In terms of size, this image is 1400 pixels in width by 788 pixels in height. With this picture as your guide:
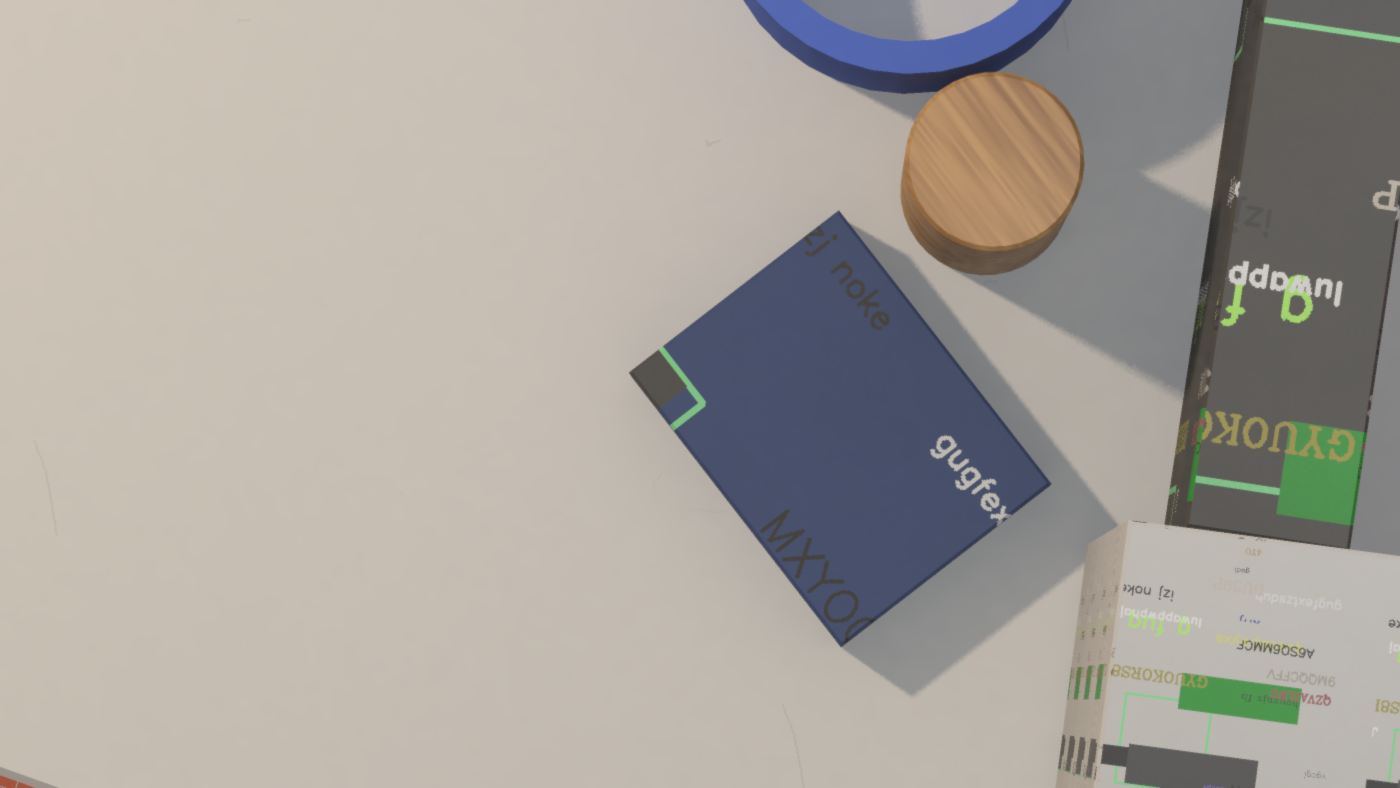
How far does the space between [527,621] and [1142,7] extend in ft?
0.678

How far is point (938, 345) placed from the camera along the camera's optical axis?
1.461 m

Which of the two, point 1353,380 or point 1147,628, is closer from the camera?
point 1147,628

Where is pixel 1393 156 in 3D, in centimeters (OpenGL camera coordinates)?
(15.4, 5.3, -139.0)

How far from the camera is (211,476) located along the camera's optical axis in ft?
4.871

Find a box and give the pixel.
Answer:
(840,428)

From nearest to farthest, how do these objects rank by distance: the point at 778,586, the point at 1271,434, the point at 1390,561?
the point at 1390,561
the point at 1271,434
the point at 778,586

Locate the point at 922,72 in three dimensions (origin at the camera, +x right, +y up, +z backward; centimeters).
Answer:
(5.1, 7.4, -143.8)

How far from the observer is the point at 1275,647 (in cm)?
127.9

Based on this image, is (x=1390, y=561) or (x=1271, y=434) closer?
(x=1390, y=561)

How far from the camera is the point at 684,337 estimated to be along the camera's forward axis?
4.799ft

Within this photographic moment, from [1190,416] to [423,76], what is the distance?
8.00 inches

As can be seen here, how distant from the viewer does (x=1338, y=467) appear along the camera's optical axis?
138.7cm

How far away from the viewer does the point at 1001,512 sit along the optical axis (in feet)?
4.788

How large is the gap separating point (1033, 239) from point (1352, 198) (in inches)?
2.83

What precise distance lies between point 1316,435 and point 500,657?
0.700ft

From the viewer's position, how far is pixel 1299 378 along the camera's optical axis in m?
1.388

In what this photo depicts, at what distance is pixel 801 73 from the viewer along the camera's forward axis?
1.487 metres
